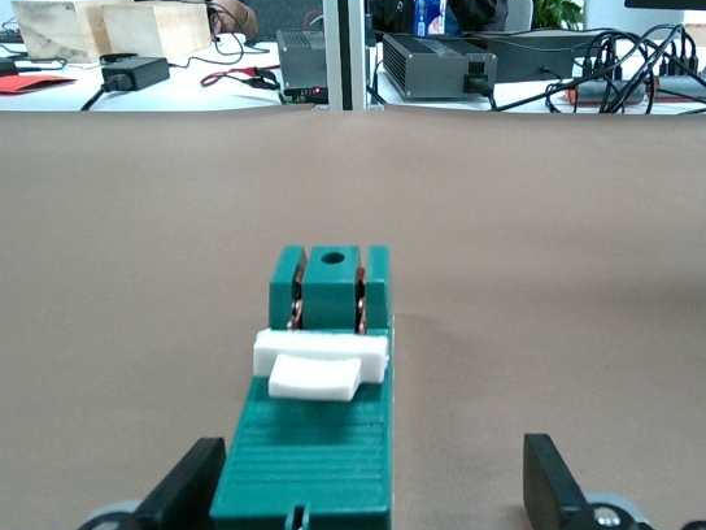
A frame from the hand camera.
Q: The load switch at pixel (316, 446) to the white lever at pixel (321, 366), how far, in cm? A rough figure will do.
A: Going straight from the load switch at pixel (316, 446) to the white lever at pixel (321, 366) covers 2 centimetres.
